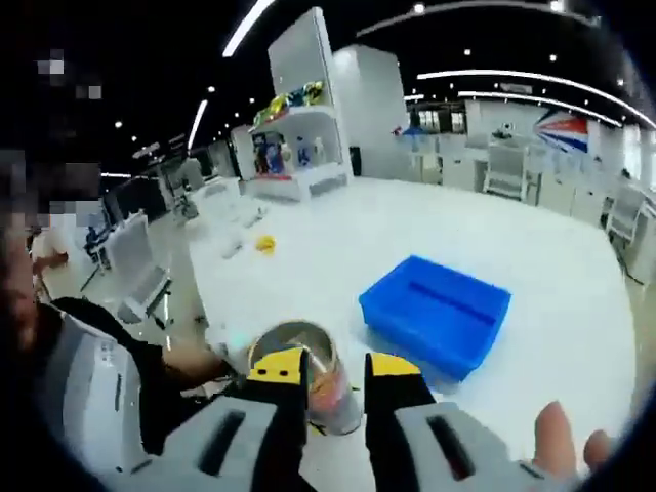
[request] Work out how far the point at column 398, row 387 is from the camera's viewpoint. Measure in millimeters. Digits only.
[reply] 70
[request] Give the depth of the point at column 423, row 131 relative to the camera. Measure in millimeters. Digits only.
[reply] 2276
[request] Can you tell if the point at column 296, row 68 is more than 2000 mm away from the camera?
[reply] No
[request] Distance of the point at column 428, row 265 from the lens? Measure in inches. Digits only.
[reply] 16.0
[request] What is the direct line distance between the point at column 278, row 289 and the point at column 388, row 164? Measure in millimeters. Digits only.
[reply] 2768
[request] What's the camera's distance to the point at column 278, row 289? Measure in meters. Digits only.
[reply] 0.533
